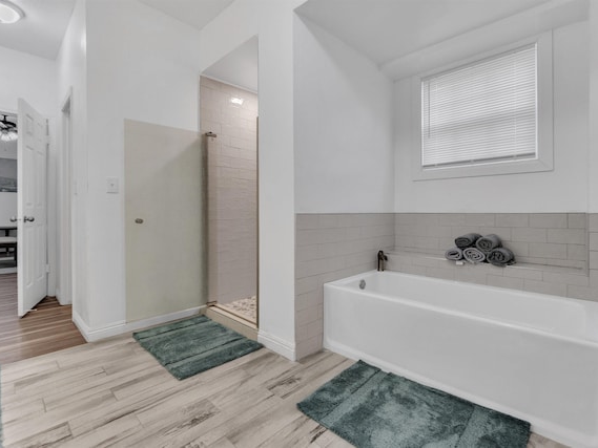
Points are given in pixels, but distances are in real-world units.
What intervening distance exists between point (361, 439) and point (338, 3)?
102 inches

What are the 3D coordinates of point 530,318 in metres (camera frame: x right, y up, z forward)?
(1.60, -0.66, 2.11)

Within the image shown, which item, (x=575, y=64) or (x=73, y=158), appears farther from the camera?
(x=73, y=158)

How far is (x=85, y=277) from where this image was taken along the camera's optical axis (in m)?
2.62

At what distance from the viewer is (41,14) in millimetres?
2971

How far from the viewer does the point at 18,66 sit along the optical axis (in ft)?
11.9

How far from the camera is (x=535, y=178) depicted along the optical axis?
2.36m

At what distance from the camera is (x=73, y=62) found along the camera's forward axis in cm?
292

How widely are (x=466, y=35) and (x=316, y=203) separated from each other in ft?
5.86

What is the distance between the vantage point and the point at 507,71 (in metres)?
2.50

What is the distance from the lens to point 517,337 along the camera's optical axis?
4.90 feet

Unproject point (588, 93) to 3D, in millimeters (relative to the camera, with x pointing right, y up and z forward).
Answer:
(2042, 920, 2139)

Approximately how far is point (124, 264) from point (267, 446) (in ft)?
6.55

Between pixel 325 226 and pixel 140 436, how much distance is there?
1643mm

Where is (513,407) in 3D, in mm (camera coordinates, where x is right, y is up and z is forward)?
(1060, -909, 1508)

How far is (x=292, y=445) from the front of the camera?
1.40m

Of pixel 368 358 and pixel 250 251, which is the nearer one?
pixel 368 358

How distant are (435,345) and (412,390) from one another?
0.95 ft

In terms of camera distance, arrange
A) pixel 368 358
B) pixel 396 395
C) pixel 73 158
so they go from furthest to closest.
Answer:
pixel 73 158 → pixel 368 358 → pixel 396 395

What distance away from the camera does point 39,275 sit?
3.55 metres

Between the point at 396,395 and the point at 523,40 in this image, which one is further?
the point at 523,40

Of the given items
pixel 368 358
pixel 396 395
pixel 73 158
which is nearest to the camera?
pixel 396 395

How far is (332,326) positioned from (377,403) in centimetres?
73
